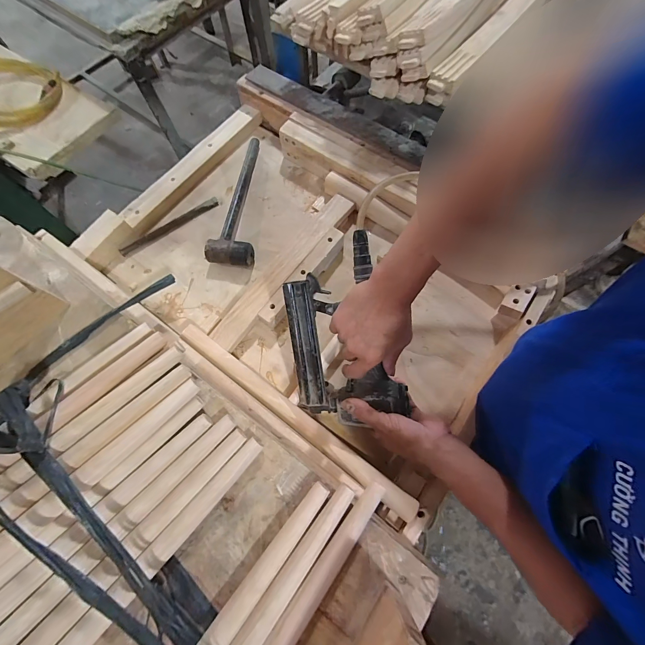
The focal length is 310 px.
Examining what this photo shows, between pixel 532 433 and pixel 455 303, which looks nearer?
pixel 532 433

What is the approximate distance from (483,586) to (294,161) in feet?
5.02

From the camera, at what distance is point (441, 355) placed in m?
0.56

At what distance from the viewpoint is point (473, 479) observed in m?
0.37

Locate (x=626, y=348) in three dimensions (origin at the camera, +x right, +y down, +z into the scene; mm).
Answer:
(237, 20, 240)

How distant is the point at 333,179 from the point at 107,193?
5.947 feet

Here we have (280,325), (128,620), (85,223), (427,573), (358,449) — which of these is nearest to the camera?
(128,620)

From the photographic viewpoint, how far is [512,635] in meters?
1.04

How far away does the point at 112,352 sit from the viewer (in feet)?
1.26

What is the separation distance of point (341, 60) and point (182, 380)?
691 millimetres

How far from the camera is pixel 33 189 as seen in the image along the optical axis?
4.192ft

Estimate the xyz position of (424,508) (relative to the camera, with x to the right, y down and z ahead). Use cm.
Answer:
(13.9, 25.5, 42.3)

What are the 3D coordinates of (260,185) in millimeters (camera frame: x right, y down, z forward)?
(-140, -308, 692)

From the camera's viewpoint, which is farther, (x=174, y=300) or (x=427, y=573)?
(x=174, y=300)

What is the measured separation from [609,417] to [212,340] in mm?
506

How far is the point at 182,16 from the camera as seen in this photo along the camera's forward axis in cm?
93.5

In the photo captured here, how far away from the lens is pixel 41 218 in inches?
51.12

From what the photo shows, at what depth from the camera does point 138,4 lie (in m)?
0.91

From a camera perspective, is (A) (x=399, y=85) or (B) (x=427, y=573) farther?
(A) (x=399, y=85)

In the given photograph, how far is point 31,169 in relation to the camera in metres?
0.91

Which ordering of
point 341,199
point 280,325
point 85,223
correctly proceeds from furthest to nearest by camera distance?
1. point 85,223
2. point 341,199
3. point 280,325

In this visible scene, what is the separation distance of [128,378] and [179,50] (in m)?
2.69
